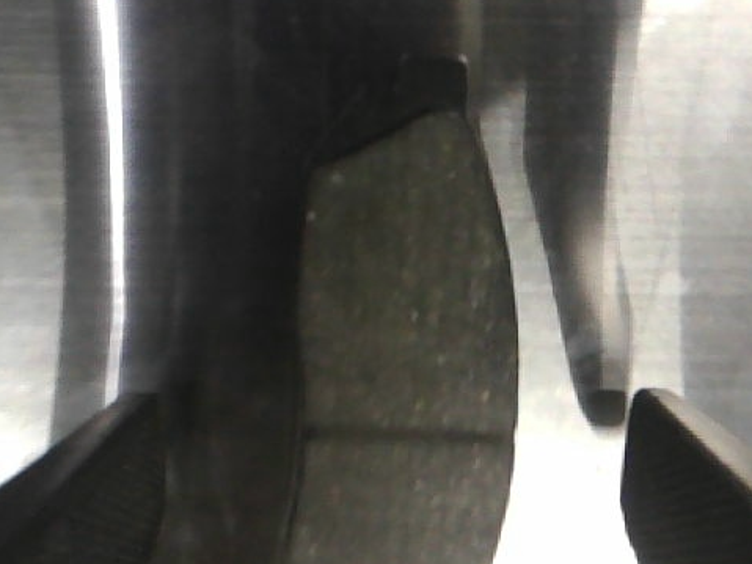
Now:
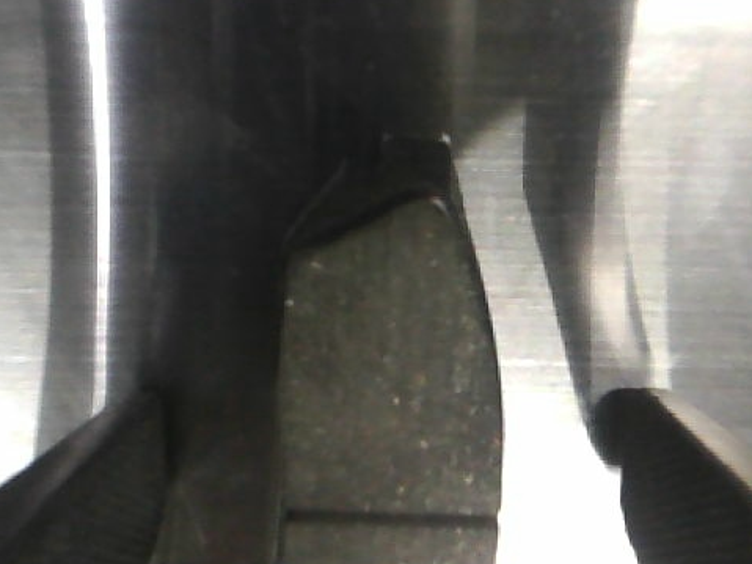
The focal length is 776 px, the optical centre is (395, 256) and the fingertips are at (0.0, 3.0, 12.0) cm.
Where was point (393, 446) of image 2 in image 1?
[411, 361]
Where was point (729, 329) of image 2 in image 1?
[741, 252]
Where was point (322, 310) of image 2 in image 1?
[343, 223]
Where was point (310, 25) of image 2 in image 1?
out of view
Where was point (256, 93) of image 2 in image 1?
[277, 15]
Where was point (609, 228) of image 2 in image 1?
[623, 150]
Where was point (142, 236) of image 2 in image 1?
[160, 159]
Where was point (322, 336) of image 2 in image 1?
[342, 250]
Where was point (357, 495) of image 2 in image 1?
[375, 412]
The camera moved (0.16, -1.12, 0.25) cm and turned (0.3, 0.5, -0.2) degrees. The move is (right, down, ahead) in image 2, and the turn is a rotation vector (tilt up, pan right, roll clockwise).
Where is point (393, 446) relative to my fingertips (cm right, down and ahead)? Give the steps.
Same point in image 1: (411, 361)
Lens distortion: small
Corrected for the turn = (411, 361) rotated by (-0.3, -0.5, 0.2) degrees = (404, 365)
Shift in y = 365 - 446 = -81 px
Pixels from centre = 365 - 256 = 109 px
Depth = (focal length * move down - pixels from centre * move ahead) / shift = (776 * (-1.12) - 109 * 0.25) / (-81) = (-869.12 - 27.25) / (-81) = -896.37 / (-81) = 11.1 cm
Right of the camera = (x - centre x) * depth / focal length = (393 - 395) * 11.1 / 776 = 0.0 cm
Down from the camera = (y - centre y) * depth / focal length = (446 - 256) * 11.1 / 776 = 2.7 cm
From the fingertips = (right, down, depth) - fingertips = (0.0, 2.7, 11.1) - (0.0, 3.0, 12.0) = (0.0, -0.3, -0.9) cm
Is that point where the fingertips would close? yes
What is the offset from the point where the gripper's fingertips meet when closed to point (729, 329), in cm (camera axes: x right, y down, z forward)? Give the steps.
Same point in image 1: (741, 252)
Lens distortion: small
Corrected for the turn = (741, 252) rotated by (-0.3, -0.5, 0.2) degrees = (733, 257)
Shift in y = 257 - 329 = -72 px
Pixels from centre = 257 - 256 = 1 px
Depth = (focal length * move down - pixels from centre * move ahead) / shift = (776 * (-1.12) - 1 * 0.25) / (-72) = (-869.12 - 0.25) / (-72) = -869.37 / (-72) = 12.1 cm
Right of the camera = (x - centre x) * depth / focal length = (729 - 395) * 12.1 / 776 = 5.2 cm
Down from the camera = (y - centre y) * depth / focal length = (329 - 256) * 12.1 / 776 = 1.1 cm
From the fingertips = (right, down, depth) - fingertips = (5.2, 1.1, 12.1) - (0.0, 3.0, 12.0) = (5.2, -1.9, 0.1) cm
Is that point where the fingertips would close? no
